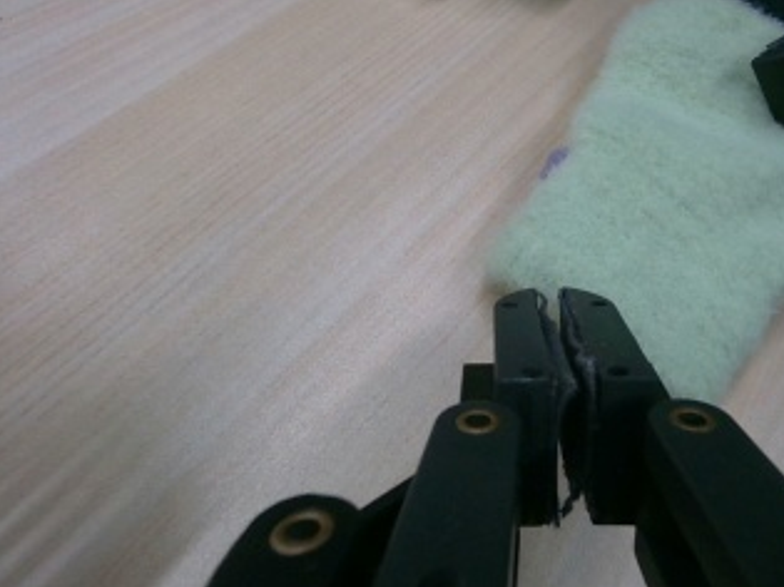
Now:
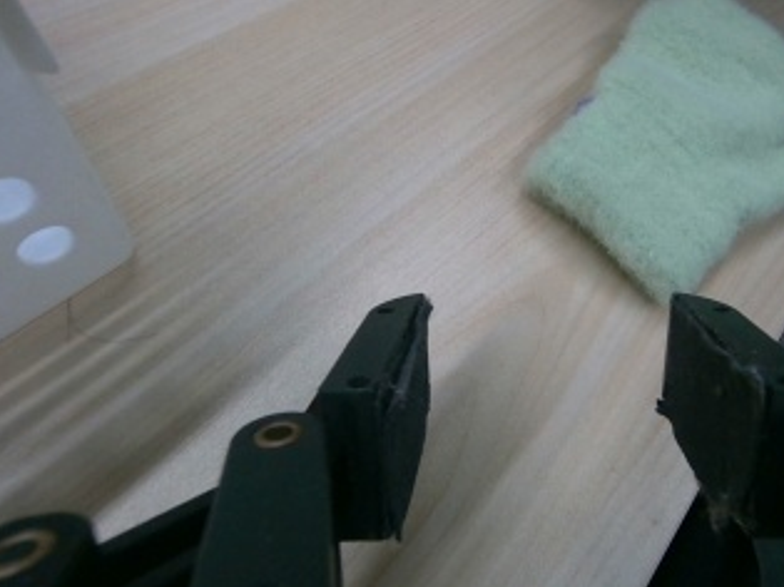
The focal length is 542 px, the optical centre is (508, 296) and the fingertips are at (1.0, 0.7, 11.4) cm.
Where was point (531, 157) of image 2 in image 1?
[491, 241]
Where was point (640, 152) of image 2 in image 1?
[632, 226]
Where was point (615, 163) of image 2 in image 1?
[598, 245]
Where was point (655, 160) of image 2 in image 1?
[653, 234]
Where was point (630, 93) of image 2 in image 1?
[614, 144]
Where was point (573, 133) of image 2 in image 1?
[541, 207]
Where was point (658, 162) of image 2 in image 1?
[657, 237]
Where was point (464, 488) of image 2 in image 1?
out of view
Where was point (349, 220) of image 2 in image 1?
[258, 357]
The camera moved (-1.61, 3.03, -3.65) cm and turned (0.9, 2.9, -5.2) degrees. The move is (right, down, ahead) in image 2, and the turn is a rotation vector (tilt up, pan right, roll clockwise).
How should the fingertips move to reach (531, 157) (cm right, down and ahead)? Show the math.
Match in image 1: (491, 241)
Lens distortion: small
With the camera's turn undone = (491, 241) rotated by (-0.9, -2.9, 5.2) degrees = (468, 247)
Disparity in y = 247 - 157 = 90 px
Pixels from centre = 247 - 296 = -49 px
Depth = (focal length * move down - pixels from centre * move ahead) / disparity = (542 * 3.03 - (-49) * (-3.65)) / 90 = (1642.26 - 178.85) / 90 = 1463.41 / 90 = 16.3 cm
Right of the camera = (x - centre x) * depth / focal length = (531 - 508) * 16.3 / 542 = 0.7 cm
Down from the camera = (y - centre y) * depth / focal length = (157 - 296) * 16.3 / 542 = -4.2 cm
From the fingertips = (right, down, depth) - fingertips = (0.7, -4.2, 16.3) - (1.0, 0.7, 11.4) = (-0.3, -4.9, 4.9) cm
Is that point where the fingertips would close? no
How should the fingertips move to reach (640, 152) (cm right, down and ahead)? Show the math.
Match in image 1: (632, 226)
Lens distortion: small
With the camera's turn undone = (632, 226) rotated by (-0.9, -2.9, 5.2) degrees = (609, 245)
Disparity in y = 245 - 152 = 93 px
Pixels from centre = 245 - 296 = -51 px
Depth = (focal length * move down - pixels from centre * move ahead) / disparity = (542 * 3.03 - (-51) * (-3.65)) / 93 = (1642.26 - 186.15) / 93 = 1456.11 / 93 = 15.7 cm
Right of the camera = (x - centre x) * depth / focal length = (640 - 508) * 15.7 / 542 = 3.8 cm
Down from the camera = (y - centre y) * depth / focal length = (152 - 296) * 15.7 / 542 = -4.2 cm
From the fingertips = (right, down, depth) - fingertips = (3.8, -4.2, 15.7) - (1.0, 0.7, 11.4) = (2.8, -4.9, 4.3) cm
Is that point where the fingertips would close? no
